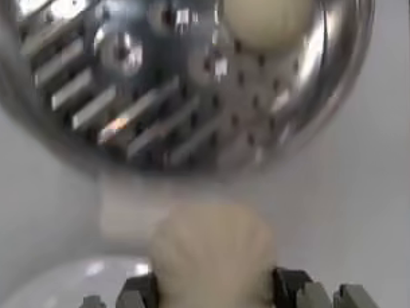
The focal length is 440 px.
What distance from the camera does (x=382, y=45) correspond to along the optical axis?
0.582m

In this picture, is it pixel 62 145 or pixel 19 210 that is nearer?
pixel 62 145

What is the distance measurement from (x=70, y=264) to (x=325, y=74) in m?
0.318

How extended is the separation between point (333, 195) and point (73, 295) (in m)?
0.328

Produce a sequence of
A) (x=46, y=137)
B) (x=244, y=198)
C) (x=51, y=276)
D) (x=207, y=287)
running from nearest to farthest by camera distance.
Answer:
(x=207, y=287) < (x=46, y=137) < (x=51, y=276) < (x=244, y=198)

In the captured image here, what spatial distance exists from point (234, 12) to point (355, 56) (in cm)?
10.2

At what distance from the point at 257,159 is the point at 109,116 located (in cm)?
12.7

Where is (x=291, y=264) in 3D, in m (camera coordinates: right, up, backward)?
(0.103, -0.133, -0.528)

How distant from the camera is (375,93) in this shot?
1.884 ft

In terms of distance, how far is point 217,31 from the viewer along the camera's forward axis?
0.375m

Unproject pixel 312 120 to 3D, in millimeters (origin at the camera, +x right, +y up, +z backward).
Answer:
(87, 27, -362)

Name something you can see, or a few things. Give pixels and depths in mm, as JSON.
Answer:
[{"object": "steamer", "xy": [85, 100], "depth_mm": 362}]

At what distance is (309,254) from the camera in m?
0.533

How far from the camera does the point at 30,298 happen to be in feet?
1.491

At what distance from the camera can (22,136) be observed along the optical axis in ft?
1.616

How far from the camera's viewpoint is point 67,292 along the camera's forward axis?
0.465m

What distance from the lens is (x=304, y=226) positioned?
537 millimetres
